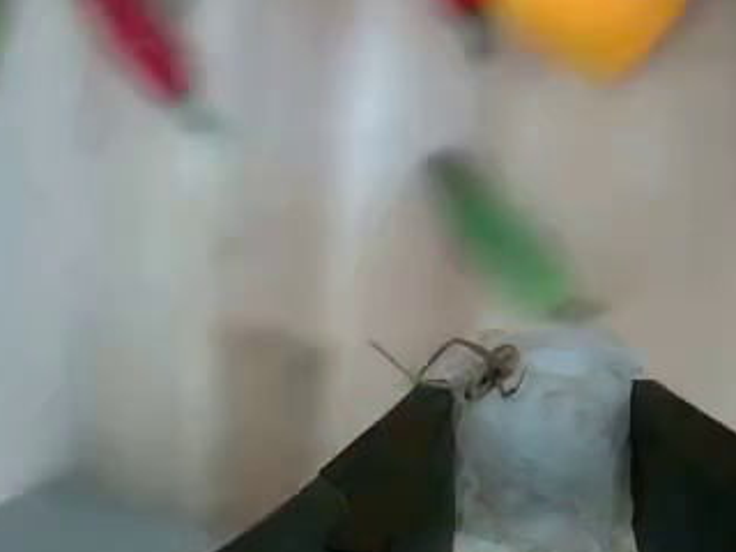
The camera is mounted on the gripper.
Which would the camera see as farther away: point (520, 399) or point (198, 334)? Point (198, 334).
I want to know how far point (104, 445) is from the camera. 25.9 cm.
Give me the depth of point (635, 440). 9.1 cm.
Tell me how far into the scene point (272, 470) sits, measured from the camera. 24.7 cm.
